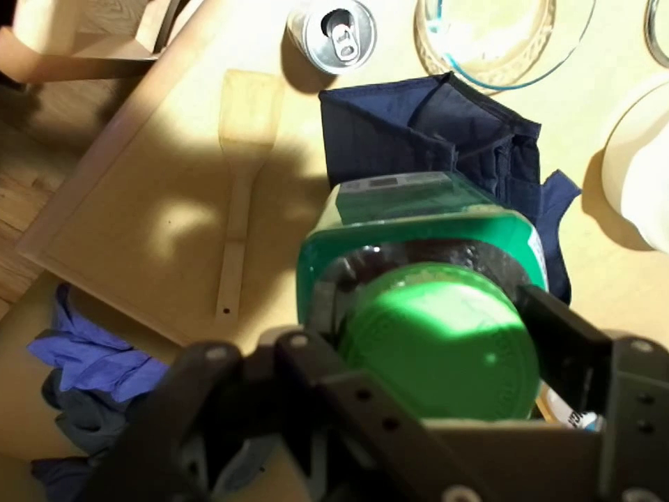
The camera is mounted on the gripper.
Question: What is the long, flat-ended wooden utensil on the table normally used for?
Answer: It is normally used for stirring or turning food while cooking.

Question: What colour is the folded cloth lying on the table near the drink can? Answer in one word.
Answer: Blue

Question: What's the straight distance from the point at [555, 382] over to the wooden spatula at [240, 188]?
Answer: It's about 47.4 cm.

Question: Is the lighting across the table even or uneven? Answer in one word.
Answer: Uneven

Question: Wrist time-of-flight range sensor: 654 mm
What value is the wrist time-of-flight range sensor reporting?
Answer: 654 mm

